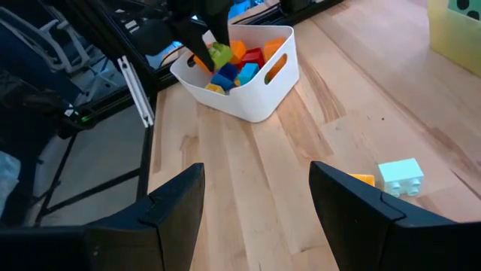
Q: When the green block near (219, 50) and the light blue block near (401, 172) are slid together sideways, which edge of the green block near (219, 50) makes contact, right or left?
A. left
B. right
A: B. right
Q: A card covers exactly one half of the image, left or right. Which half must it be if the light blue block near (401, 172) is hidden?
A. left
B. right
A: B. right
